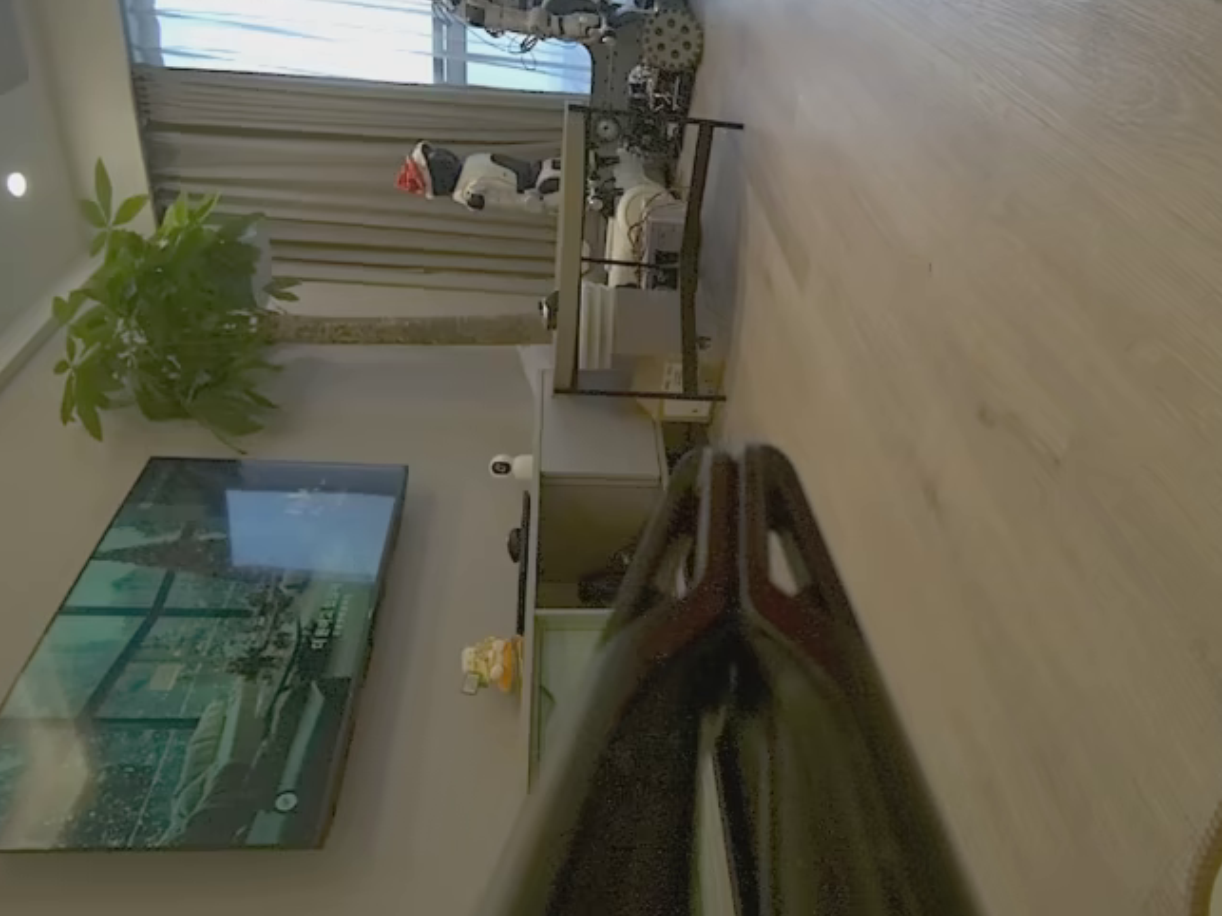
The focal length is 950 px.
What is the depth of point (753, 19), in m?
2.393
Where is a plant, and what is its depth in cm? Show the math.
Location: (166, 320)
Opposite edges: (155, 419), (185, 197)
Size in pixels = √((185 − 155)² + (419 − 197)²) = 224 px
Physical size ≈ 80.2 cm
Distance from the camera = focal length × physical size / size in pixels = 950 × 80.2 / 224 = 340.1 cm
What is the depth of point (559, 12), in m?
3.283
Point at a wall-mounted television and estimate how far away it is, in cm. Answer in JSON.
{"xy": [173, 725], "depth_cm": 225.4}
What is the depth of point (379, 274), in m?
3.955
